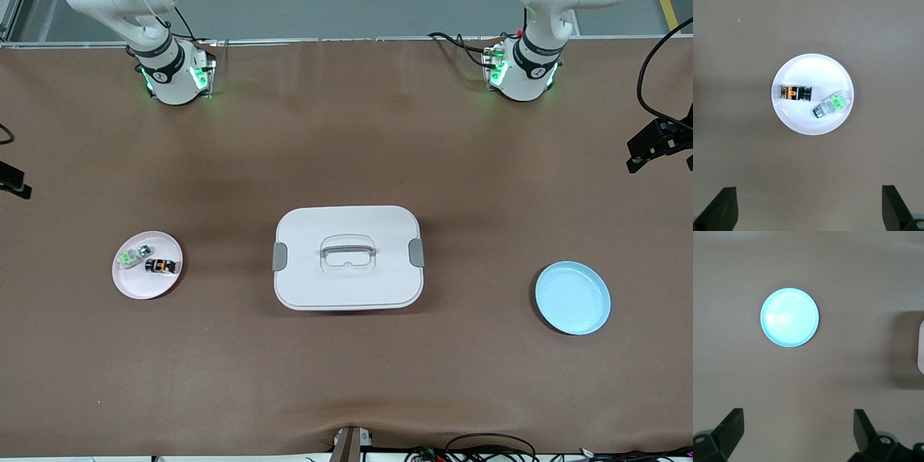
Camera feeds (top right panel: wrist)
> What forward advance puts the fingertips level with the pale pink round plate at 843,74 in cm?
Looks like 39.7 cm.
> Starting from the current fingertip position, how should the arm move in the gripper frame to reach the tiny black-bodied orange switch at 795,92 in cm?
That's 5.0 cm to the left, 3.4 cm up and 37.8 cm forward.
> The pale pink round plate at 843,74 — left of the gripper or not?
No.
